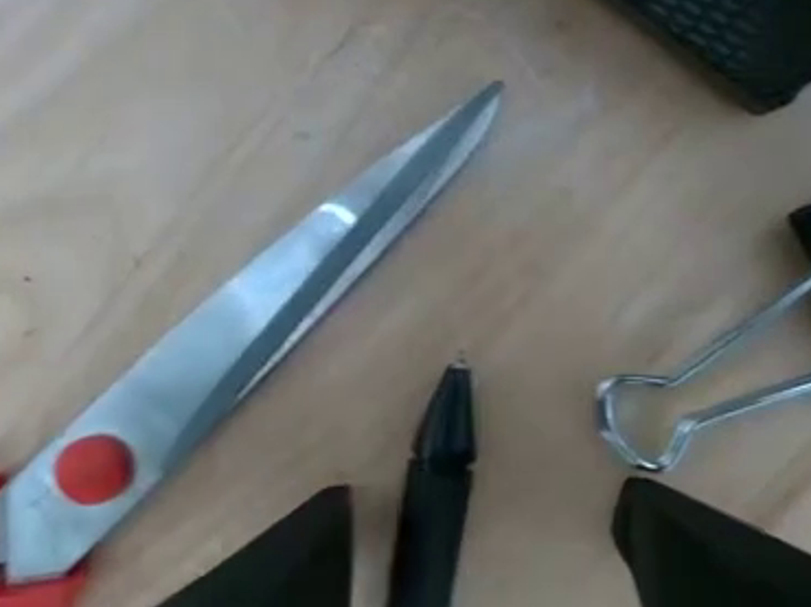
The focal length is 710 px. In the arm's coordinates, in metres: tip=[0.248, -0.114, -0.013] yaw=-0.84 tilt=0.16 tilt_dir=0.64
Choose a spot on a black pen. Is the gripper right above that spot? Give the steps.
Black pen: at (426, 553)
Going straight down, the gripper lands at: (485, 505)
Error right in the image ~ -0.010 m
Error up in the image ~ -0.003 m
Image right, in the arm's axes = (cos(yaw), sin(yaw)) = (cos(-0.84), sin(-0.84)) = (0.667, -0.745)
Image up, in the arm's axes = (-sin(yaw), cos(yaw)) = (0.745, 0.667)
Move = error right * image right + error up * image up = -0.010 * (0.667, -0.745) + (-0.003) * (0.745, 0.667) = (-0.009, 0.005) m
New position = tip + move = (0.248, -0.114) + (-0.009, 0.005) = (0.239, -0.109) m
Length of the move = sqrt((-0.009)**2 + 0.005**2) = 0.010 m
Lined up (within 0.02 m)? 0.010 < 0.02, so yes
